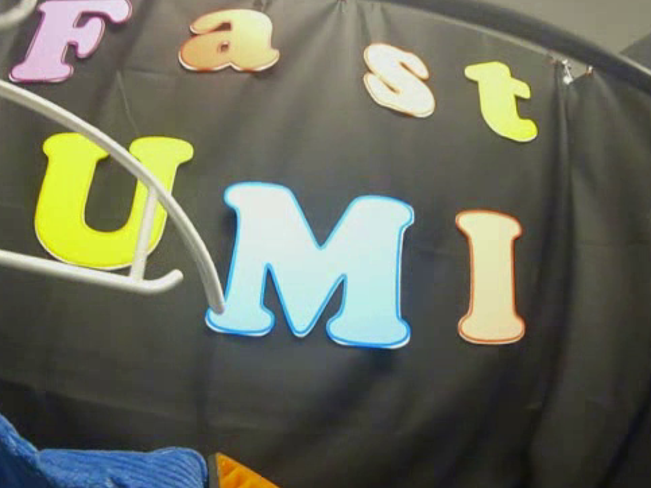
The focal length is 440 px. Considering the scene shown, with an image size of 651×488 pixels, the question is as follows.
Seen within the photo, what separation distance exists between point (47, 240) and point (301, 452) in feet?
2.073

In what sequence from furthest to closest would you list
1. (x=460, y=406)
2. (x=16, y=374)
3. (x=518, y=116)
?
(x=518, y=116) → (x=460, y=406) → (x=16, y=374)

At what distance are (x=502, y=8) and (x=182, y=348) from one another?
66.3cm

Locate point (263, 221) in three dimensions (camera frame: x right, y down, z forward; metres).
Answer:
(-0.108, -0.044, 0.758)

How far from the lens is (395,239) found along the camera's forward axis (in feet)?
2.630

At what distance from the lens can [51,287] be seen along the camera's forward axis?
0.626 metres

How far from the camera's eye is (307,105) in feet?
2.846

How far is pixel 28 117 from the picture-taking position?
2.375ft

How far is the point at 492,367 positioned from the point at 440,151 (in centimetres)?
50.3

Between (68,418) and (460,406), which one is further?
(460,406)

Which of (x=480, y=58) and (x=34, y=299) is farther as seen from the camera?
(x=480, y=58)

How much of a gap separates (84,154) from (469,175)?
79.0cm

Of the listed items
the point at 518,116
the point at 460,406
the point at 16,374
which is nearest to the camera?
the point at 16,374

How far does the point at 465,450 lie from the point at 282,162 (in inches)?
29.21

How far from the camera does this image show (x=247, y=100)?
2.768 ft

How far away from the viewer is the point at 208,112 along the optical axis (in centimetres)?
81.6

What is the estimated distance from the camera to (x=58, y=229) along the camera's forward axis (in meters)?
0.680

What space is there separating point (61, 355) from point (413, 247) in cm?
66.4

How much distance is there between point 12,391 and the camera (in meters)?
0.552

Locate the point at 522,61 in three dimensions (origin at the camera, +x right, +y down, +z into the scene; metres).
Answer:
(0.623, -0.591, 1.088)

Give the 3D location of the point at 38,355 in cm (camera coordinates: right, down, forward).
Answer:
(-47.0, 21.6, 58.6)

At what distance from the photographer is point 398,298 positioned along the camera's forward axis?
771 millimetres
